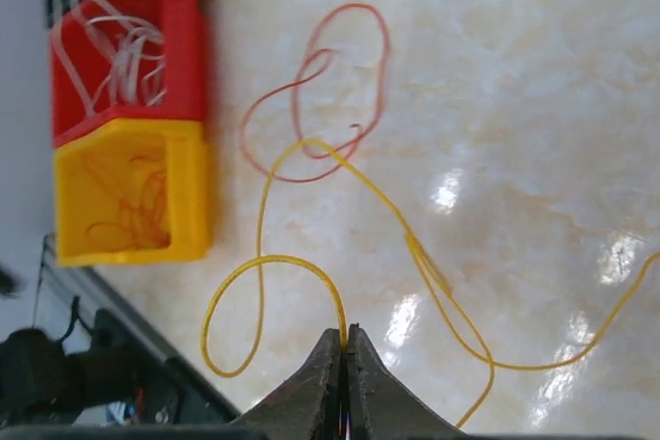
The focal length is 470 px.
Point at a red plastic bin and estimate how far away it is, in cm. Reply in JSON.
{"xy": [168, 7], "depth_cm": 39.6}
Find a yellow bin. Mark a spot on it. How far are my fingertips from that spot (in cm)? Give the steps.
Where the fingertips would meet: pixel (346, 338), depth ~ 14.9 cm
Yellow bin: pixel (134, 178), depth ~ 50.1 cm
Forward = object depth - fingertip depth = 50.1 - 14.9 = 35.2 cm
Right of the fingertips ~ -23.7 cm
Down from the fingertips ~ -12.4 cm
Total distance = sqrt(forward**2 + right**2 + down**2) = sqrt(35.2**2 + (-23.7)**2 + (-12.4)**2) = 44.2 cm
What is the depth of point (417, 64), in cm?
29.8
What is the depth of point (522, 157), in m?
0.260
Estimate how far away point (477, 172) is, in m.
0.276
